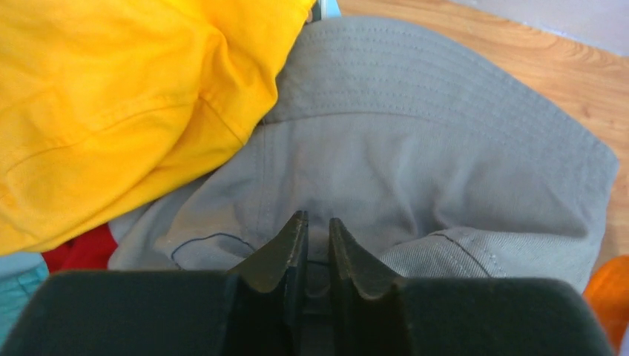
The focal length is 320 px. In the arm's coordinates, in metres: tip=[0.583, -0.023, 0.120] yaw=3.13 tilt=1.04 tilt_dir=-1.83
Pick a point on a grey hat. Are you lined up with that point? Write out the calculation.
Grey hat: pixel (407, 144)
Spot straight below the gripper: (318, 220)
Error right in the image ~ 0.041 m
Error up in the image ~ 0.038 m
Image right, in the arm's axes = (cos(yaw), sin(yaw)) = (cos(3.13), sin(3.13)) = (-1.000, 0.012)
Image up, in the arm's axes = (-sin(yaw), cos(yaw)) = (-0.012, -1.000)
Move = error right * image right + error up * image up = 0.041 * (-1.000, 0.012) + 0.038 * (-0.012, -1.000) = (-0.041, -0.038) m
New position = tip + move = (0.583, -0.023) + (-0.041, -0.038) = (0.542, -0.061) m
Length of the move = sqrt((-0.041)**2 + (-0.038)**2) = 0.056 m
Lined up (within 0.02 m)? 0.056 >= 0.02, so no
